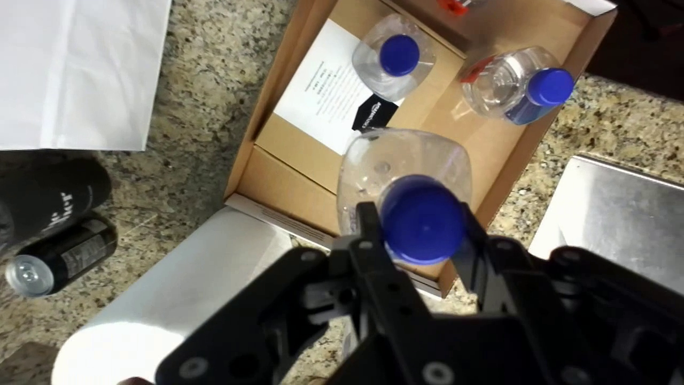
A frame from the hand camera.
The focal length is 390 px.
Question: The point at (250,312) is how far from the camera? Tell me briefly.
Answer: About 3.8 inches from the camera.

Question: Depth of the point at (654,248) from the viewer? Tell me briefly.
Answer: Roughly 22.0 inches.

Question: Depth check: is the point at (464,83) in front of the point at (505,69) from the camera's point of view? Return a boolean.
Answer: False

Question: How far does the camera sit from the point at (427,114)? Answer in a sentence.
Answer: It's roughly 19.3 inches from the lens.

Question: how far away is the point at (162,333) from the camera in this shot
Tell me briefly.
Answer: Maybe 10.9 inches.

